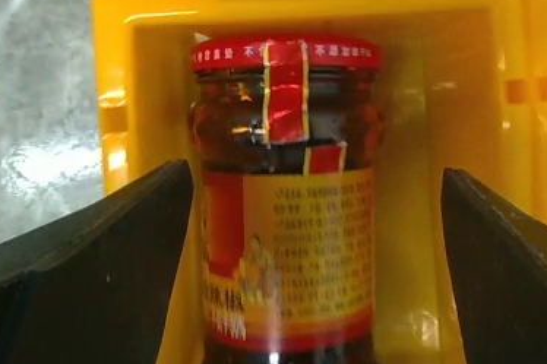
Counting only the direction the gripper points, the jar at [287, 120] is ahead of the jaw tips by 0.021 m.
